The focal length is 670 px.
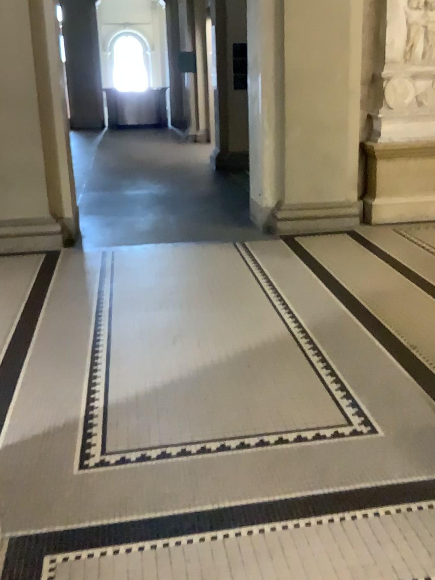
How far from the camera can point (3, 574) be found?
2.14 metres

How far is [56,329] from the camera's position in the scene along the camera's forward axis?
4.06m

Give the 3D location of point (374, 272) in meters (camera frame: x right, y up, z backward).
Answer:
(1.13, 0.12, -4.85)

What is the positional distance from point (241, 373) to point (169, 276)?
5.42ft

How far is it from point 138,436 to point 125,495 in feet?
1.32

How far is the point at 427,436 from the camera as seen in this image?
279 cm

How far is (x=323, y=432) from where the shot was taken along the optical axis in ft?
9.33

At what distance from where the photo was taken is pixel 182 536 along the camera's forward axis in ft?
7.49

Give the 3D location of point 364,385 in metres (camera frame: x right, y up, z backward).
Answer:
(0.70, -0.45, -3.22)

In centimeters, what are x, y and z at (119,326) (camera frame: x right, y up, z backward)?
(-58, -21, -406)

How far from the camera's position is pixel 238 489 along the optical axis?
2.51m

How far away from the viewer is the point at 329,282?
469cm

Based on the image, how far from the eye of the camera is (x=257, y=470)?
103 inches

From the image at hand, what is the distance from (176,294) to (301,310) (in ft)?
2.86

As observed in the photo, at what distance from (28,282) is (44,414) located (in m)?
2.12

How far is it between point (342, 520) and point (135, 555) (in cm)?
69

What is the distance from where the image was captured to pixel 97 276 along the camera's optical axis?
197 inches
